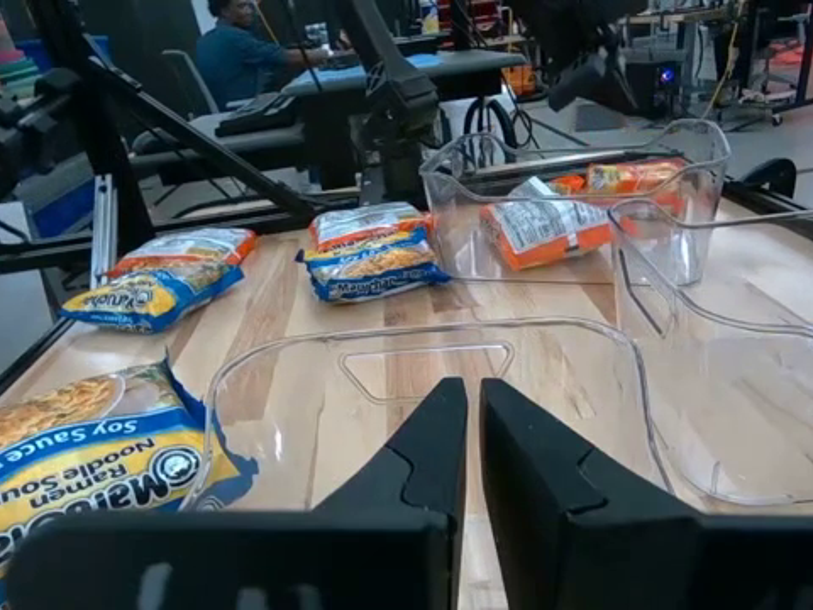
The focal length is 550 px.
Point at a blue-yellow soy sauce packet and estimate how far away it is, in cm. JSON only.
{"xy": [385, 265], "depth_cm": 51.4}
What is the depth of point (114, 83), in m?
0.697
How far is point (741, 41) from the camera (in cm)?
427.9
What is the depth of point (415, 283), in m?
0.533
